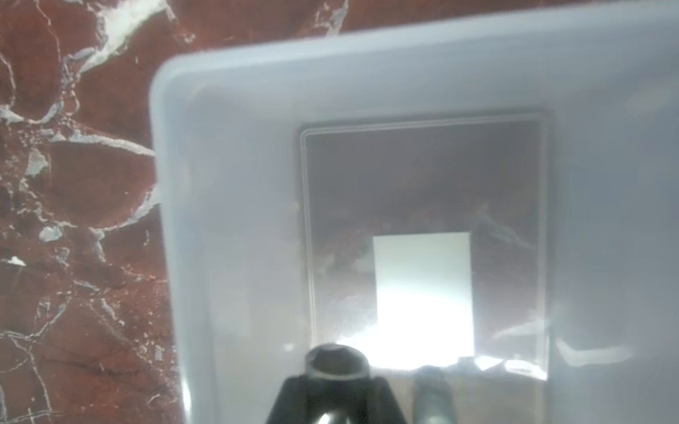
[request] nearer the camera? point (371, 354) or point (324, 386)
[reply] Point (324, 386)
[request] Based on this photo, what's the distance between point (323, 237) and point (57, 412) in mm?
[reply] 170mm
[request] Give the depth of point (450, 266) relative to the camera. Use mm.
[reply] 134mm
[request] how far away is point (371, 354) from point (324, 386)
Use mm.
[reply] 67mm
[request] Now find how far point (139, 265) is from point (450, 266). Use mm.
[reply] 137mm
